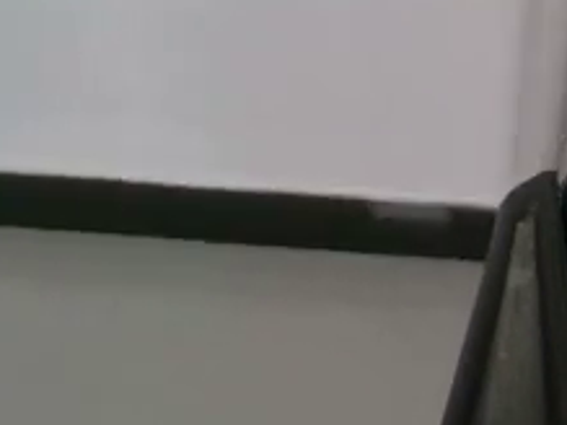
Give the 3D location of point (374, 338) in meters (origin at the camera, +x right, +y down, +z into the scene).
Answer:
(0.068, 0.093, 0.635)

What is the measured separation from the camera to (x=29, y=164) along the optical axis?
720 mm

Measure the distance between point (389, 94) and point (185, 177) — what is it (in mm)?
178

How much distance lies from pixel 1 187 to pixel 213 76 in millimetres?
203

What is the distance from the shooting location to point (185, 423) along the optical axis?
0.60 m

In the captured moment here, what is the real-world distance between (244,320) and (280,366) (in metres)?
0.05

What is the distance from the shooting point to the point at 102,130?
0.69m

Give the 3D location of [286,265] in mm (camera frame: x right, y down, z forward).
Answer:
(4, 41, 690)

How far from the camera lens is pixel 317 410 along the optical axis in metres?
0.60

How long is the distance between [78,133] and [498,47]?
1.061 feet

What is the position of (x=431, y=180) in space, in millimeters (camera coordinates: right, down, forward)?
(114, -26, 654)

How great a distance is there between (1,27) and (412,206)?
1.037 feet

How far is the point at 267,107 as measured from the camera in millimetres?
647

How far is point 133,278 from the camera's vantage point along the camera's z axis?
2.307 ft

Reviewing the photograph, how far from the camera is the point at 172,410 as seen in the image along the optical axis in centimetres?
61.3

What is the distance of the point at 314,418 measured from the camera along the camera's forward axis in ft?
1.95

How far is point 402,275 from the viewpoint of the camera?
669 millimetres

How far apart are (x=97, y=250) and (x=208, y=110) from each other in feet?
0.50
